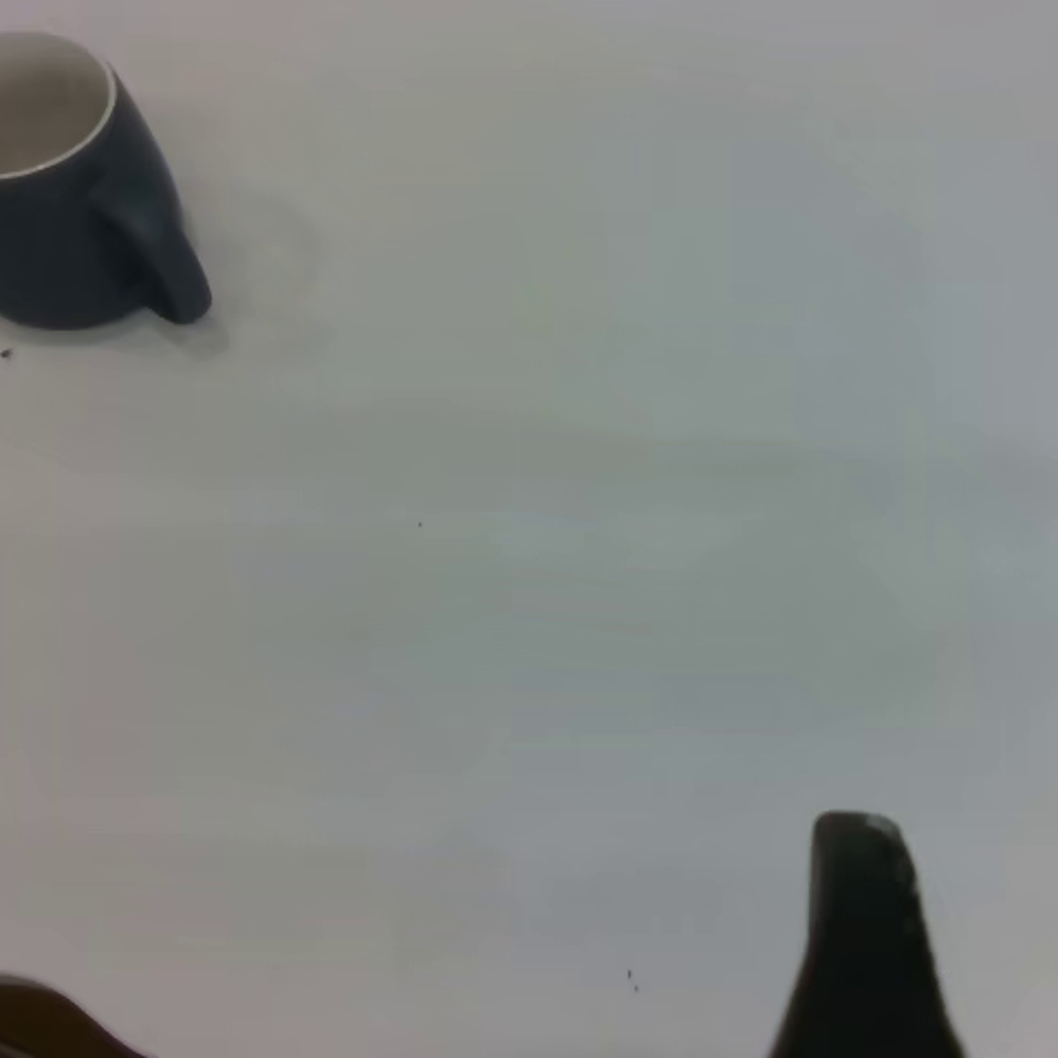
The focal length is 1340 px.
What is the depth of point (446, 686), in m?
0.497
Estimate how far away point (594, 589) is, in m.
0.518
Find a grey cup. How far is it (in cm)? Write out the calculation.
Pixel: (47, 190)
Opposite edges: (79, 45), (79, 329)
Size in the image = 329 − 45 = 284 px
Real size ≈ 11.1 cm
Depth = focal length × real size / size in the image = 1340 × 11.1 / 284 = 52.4 cm
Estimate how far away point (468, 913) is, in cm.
46.0
